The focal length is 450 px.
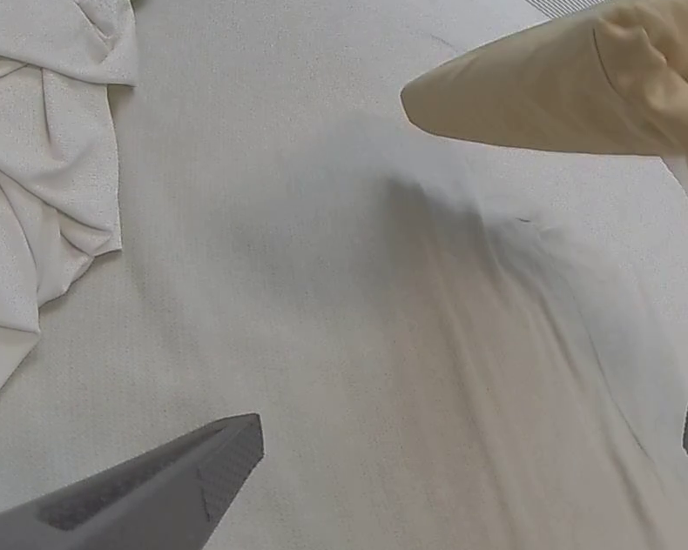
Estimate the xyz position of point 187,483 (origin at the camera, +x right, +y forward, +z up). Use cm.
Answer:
(-3.0, 8.2, -3.8)

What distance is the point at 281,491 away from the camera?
20.4 centimetres

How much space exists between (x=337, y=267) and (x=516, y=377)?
0.498 ft

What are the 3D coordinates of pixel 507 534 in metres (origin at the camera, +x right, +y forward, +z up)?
(0.086, 0.239, -0.156)

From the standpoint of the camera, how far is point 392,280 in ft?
0.996

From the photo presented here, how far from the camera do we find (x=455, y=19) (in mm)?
659

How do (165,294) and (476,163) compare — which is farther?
(476,163)

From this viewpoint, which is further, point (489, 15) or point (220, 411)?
point (489, 15)

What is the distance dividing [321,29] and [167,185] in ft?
0.872

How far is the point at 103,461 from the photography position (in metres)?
0.178

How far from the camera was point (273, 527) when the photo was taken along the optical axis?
0.193 metres

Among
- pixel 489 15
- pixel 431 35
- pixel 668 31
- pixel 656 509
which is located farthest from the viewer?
pixel 489 15

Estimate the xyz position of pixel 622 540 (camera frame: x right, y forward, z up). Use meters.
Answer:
(0.186, 0.268, -0.204)

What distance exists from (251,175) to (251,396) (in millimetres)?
137

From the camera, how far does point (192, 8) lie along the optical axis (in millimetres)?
333

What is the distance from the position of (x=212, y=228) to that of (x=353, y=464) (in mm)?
145

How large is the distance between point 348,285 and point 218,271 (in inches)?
3.15

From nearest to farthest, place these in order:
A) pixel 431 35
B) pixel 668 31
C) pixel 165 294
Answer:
pixel 668 31, pixel 165 294, pixel 431 35

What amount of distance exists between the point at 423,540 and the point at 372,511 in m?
0.032

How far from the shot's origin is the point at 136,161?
0.818ft

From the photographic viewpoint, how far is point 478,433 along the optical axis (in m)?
0.269

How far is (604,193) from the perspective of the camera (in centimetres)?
58.6

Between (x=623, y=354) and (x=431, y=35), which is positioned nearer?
(x=623, y=354)
